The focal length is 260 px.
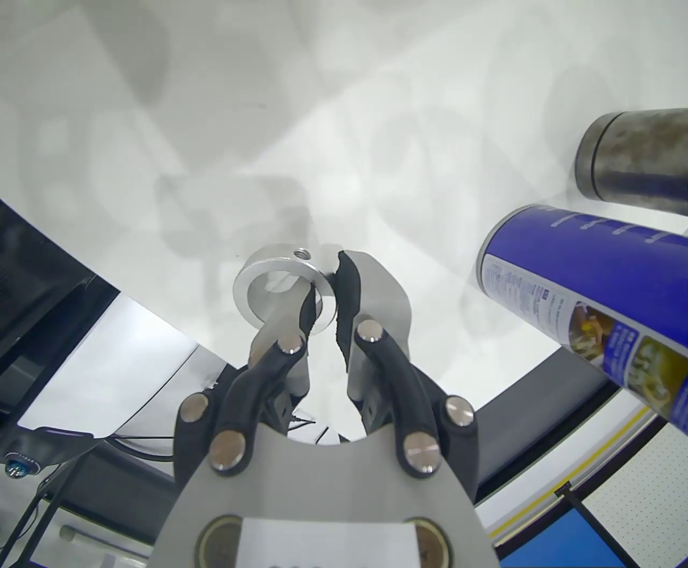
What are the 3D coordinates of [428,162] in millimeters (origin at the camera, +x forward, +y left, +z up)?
(130, -50, 59)

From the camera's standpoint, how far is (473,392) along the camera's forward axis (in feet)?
0.674

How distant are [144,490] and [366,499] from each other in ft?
4.101

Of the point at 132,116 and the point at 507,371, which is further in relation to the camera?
the point at 507,371

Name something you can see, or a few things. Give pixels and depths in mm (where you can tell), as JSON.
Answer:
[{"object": "blue spray can", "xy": [581, 279], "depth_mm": 99}, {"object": "small silver metal ring", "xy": [268, 254]}, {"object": "grey metal cylinder", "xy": [635, 157]}]

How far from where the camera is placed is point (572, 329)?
0.103m

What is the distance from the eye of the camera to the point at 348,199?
132 millimetres

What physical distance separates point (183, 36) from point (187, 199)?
0.217 ft

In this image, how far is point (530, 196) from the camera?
145mm

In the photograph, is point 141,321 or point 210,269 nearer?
point 210,269

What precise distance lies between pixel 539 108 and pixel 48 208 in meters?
0.252

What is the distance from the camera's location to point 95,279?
45.5 centimetres

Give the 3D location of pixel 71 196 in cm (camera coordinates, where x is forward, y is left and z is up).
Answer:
(11.3, 12.0, 3.7)

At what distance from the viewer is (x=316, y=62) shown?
10.7cm

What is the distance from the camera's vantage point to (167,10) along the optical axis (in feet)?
0.303

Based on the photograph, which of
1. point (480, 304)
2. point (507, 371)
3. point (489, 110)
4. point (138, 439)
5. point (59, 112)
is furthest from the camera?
point (138, 439)

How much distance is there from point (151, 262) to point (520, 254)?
7.53 inches

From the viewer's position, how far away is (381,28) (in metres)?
0.105
